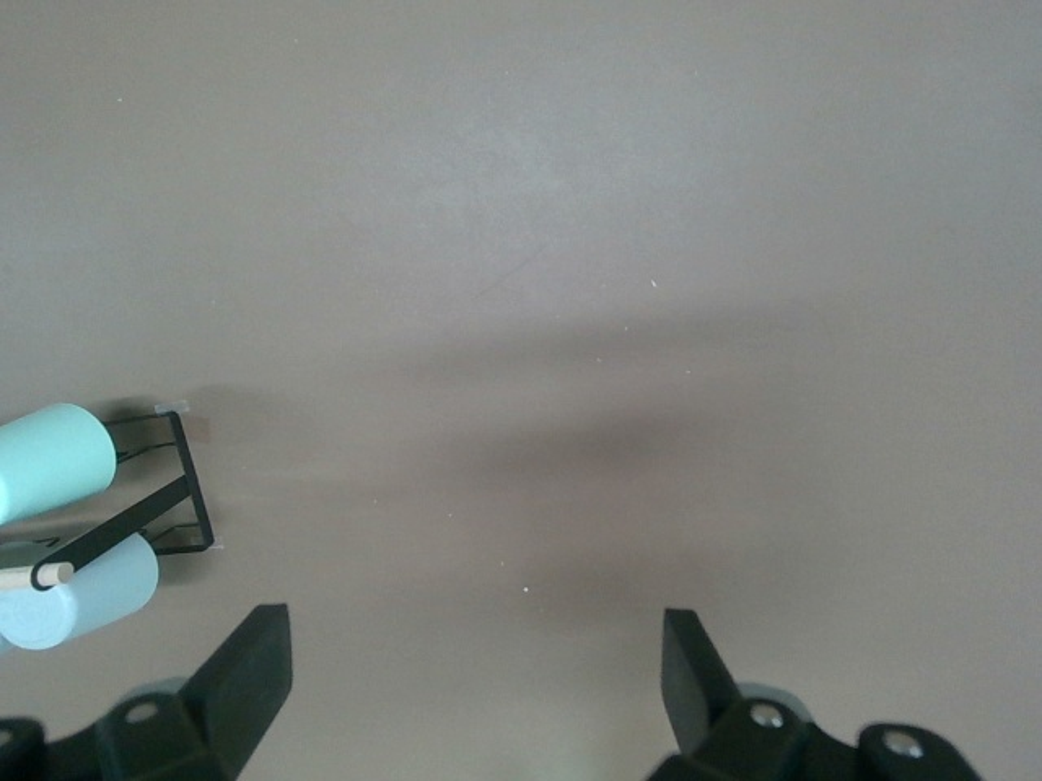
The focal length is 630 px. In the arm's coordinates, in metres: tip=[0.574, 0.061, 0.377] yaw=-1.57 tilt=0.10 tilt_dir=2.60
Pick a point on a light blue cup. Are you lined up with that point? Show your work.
Light blue cup: pixel (56, 451)
Where the gripper would land: (530, 373)
Offset right in the image ≈ -0.330 m
Offset up in the image ≈ -0.032 m
Image right, in the arm's axes = (cos(yaw), sin(yaw)) = (cos(-1.57), sin(-1.57)) = (0.001, -1.000)
Image up, in the arm's axes = (-sin(yaw), cos(yaw)) = (1.000, 0.001)
Move = offset right × image right + offset up × image up = -0.330 × (0.001, -1.000) + (-0.032) × (1.000, 0.001) = (-0.032, 0.330) m
New position = tip + move = (0.574, 0.061) + (-0.032, 0.330) = (0.542, 0.391) m
Length of the move = √((-0.032)² + 0.330²) = 0.332 m
Lined up (within 0.02 m)? 0.332 ≥ 0.02, so no
